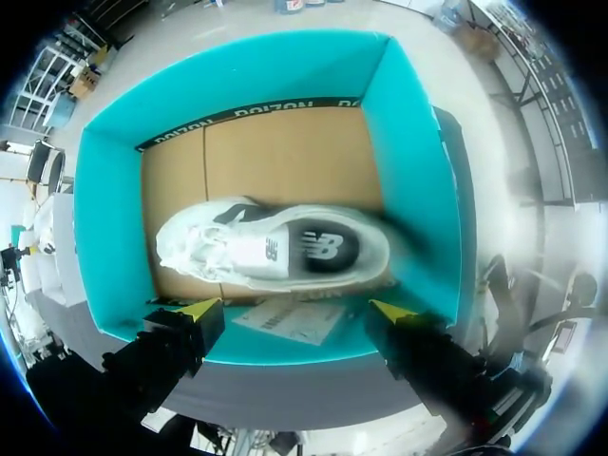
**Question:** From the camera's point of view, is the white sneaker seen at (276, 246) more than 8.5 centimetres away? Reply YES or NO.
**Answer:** YES

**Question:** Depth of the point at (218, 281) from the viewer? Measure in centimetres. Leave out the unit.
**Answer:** 19.2

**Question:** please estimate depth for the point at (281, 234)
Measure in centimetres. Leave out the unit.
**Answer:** 19.3

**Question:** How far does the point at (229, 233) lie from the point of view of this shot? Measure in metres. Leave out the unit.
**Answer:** 0.188

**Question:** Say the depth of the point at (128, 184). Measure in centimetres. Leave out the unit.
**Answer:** 24.0

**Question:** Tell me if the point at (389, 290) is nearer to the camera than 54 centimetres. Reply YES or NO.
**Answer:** YES

